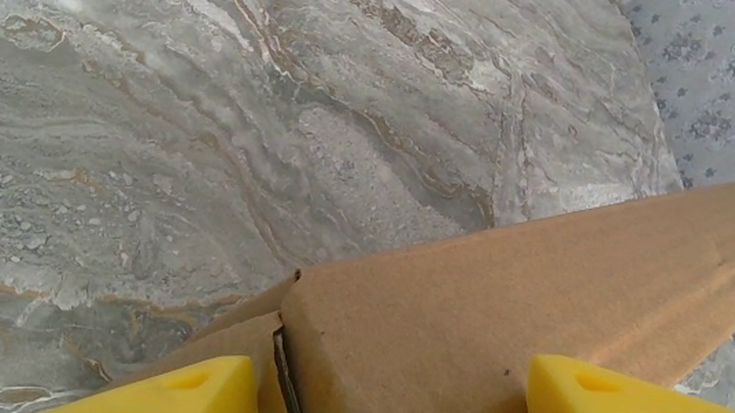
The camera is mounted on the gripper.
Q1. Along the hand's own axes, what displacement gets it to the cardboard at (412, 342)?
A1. right: 0.004 m, then up: 0.003 m, then forward: 0.007 m

